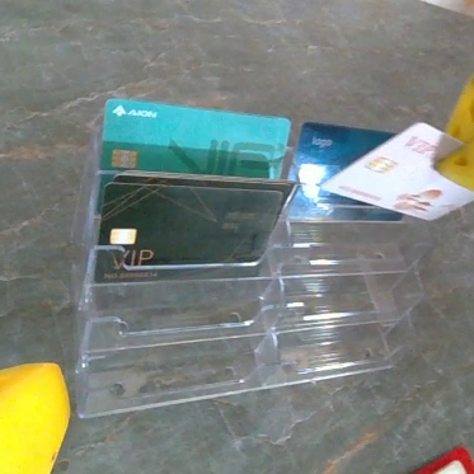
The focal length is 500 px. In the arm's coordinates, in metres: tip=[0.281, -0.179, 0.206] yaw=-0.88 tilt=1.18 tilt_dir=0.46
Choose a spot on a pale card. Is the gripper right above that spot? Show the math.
Pale card: at (394, 186)
Spot straight below the gripper: below the image
Error right in the image ≈ 0.071 m
Error up in the image ≈ 0.114 m
Image right, in the arm's axes = (cos(yaw), sin(yaw)) = (cos(-0.88), sin(-0.88)) = (0.637, -0.771)
Image up, in the arm's axes = (-sin(yaw), cos(yaw)) = (0.771, 0.637)
Move = error right * image right + error up * image up = 0.071 * (0.637, -0.771) + 0.114 * (0.771, 0.637) = (0.133, 0.018) m
New position = tip + move = (0.281, -0.179) + (0.133, 0.018) = (0.414, -0.161) m
Distance to move = sqrt(0.133^2 + 0.018^2) = 0.134 m
Lined up (within 0.02 m)? 0.134 >= 0.02, so no
